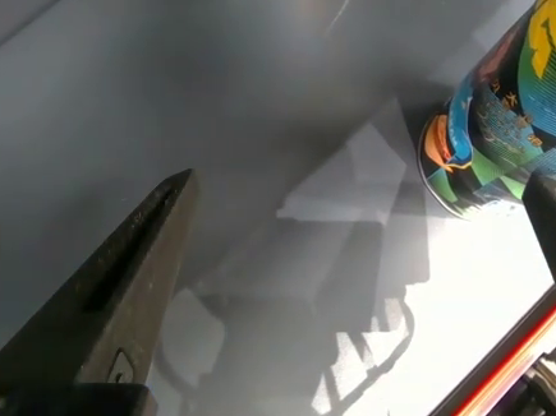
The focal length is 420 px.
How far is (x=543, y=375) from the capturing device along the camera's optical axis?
0.491ft

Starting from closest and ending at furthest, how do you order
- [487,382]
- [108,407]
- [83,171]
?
[108,407] < [487,382] < [83,171]

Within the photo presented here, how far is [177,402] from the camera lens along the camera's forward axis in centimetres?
17.5

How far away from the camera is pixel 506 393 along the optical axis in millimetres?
153

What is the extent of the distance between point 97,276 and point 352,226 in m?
0.115

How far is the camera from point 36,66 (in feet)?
0.660

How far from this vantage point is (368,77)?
193 millimetres

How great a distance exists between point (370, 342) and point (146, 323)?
10.7 cm

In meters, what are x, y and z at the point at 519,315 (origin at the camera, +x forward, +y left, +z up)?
(0.169, -0.105, -0.047)

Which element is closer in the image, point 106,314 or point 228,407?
point 106,314

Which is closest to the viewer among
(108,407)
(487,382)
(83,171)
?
(108,407)

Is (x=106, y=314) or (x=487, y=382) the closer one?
(x=106, y=314)

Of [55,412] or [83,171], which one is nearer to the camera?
[55,412]

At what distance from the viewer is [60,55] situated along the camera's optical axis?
202mm

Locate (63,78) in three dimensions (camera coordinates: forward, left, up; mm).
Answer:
(200, 96, 59)

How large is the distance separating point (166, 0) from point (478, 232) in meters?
0.184

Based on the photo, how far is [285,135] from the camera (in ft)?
0.626

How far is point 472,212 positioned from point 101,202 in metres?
0.159

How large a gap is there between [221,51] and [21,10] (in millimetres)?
95

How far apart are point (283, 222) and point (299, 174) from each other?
0.076 feet

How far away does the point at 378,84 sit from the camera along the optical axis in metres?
0.192

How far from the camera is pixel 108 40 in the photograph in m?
0.204

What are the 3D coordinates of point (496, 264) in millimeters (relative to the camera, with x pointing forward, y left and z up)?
(174, -97, -25)
